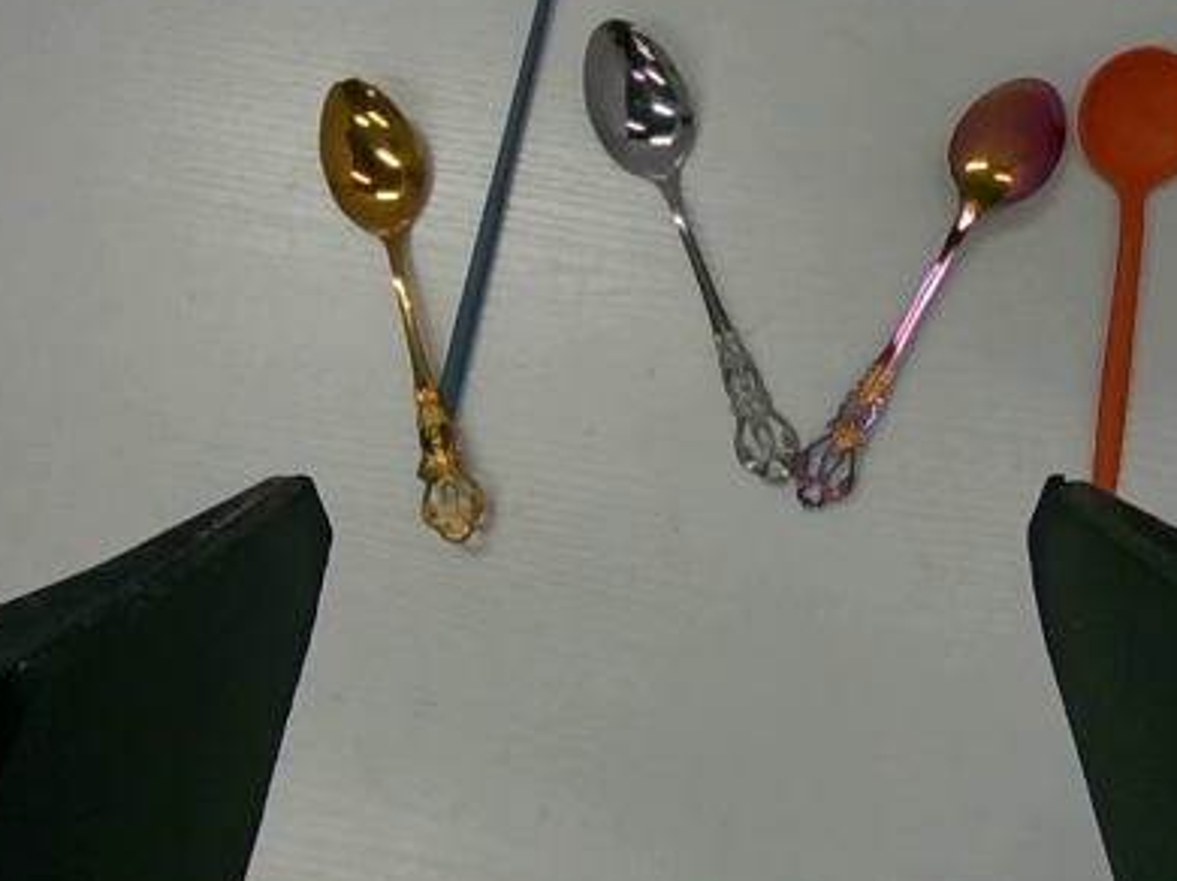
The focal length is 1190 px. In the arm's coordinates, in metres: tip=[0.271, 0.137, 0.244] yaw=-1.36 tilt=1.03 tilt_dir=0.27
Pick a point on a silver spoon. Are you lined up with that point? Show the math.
Silver spoon: pixel (644, 107)
Going straight down, the gripper lands at: (756, 533)
Offset right in the picture ≈ -0.034 m
Offset up in the picture ≈ 0.140 m
Picture right, in the arm's axes = (cos(yaw), sin(yaw)) = (cos(-1.36), sin(-1.36)) = (0.209, -0.978)
Picture up, in the arm's axes = (-sin(yaw), cos(yaw)) = (0.978, 0.209)
Move = offset right * picture right + offset up * picture up = -0.034 * (0.209, -0.978) + 0.140 * (0.978, 0.209) = (0.130, 0.063) m
New position = tip + move = (0.271, 0.137) + (0.130, 0.063) = (0.401, 0.200) m
Distance to move = sqrt(0.130^2 + 0.063^2) = 0.144 m
Lined up (within 0.02 m)? 0.144 >= 0.02, so no
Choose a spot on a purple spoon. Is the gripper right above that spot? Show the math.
Purple spoon: pixel (1009, 143)
Going straight down, the gripper lands at: (756, 533)
Offset right in the picture ≈ 0.084 m
Offset up in the picture ≈ 0.123 m
Picture right, in the arm's axes = (cos(yaw), sin(yaw)) = (cos(-1.36), sin(-1.36)) = (0.209, -0.978)
Picture up, in the arm's axes = (-sin(yaw), cos(yaw)) = (0.978, 0.209)
Move = offset right * picture right + offset up * picture up = 0.084 * (0.209, -0.978) + 0.123 * (0.978, 0.209) = (0.138, -0.056) m
New position = tip + move = (0.271, 0.137) + (0.138, -0.056) = (0.409, 0.081) m
Distance to move = sqrt(0.138^2 + (-0.056)^2) = 0.149 m
Lined up (within 0.02 m)? 0.149 >= 0.02, so no
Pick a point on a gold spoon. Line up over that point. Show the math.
Gold spoon: pixel (372, 164)
Going straight down, the gripper lands at: (756, 533)
Offset right in the picture ≈ -0.127 m
Offset up in the picture ≈ 0.124 m
Picture right, in the arm's axes = (cos(yaw), sin(yaw)) = (cos(-1.36), sin(-1.36)) = (0.209, -0.978)
Picture up, in the arm's axes = (-sin(yaw), cos(yaw)) = (0.978, 0.209)
Move = offset right * picture right + offset up * picture up = -0.127 * (0.209, -0.978) + 0.124 * (0.978, 0.209) = (0.095, 0.150) m
New position = tip + move = (0.271, 0.137) + (0.095, 0.150) = (0.366, 0.287) m
Distance to move = sqrt(0.095^2 + 0.150^2) = 0.178 m
Lined up before the move (within 0.02 m)? 0.178 >= 0.02, so no
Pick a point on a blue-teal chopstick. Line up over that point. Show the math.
Blue-teal chopstick: pixel (493, 197)
Going straight down, the gripper lands at: (756, 533)
Offset right in the picture ≈ -0.089 m
Offset up in the picture ≈ 0.116 m
Picture right, in the arm's axes = (cos(yaw), sin(yaw)) = (cos(-1.36), sin(-1.36)) = (0.209, -0.978)
Picture up, in the arm's axes = (-sin(yaw), cos(yaw)) = (0.978, 0.209)
Move = offset right * picture right + offset up * picture up = -0.089 * (0.209, -0.978) + 0.116 * (0.978, 0.209) = (0.095, 0.111) m
New position = tip + move = (0.271, 0.137) + (0.095, 0.111) = (0.366, 0.248) m
Distance to move = sqrt(0.095^2 + 0.111^2) = 0.146 m
Lined up before the move (within 0.02 m)? 0.146 >= 0.02, so no
